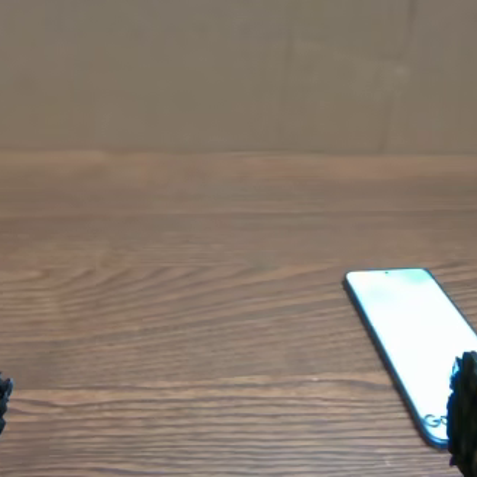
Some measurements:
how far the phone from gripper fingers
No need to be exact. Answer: I estimate 0.28 m.
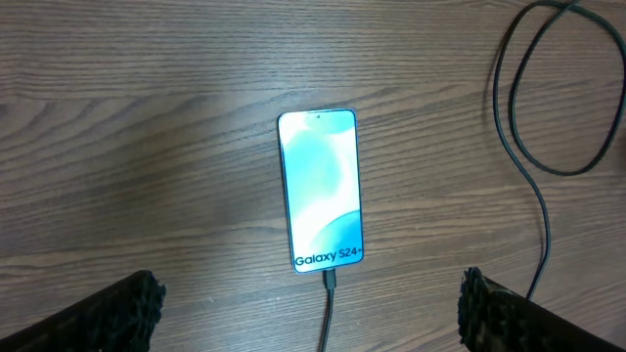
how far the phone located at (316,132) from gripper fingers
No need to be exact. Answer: I estimate 0.22 m.
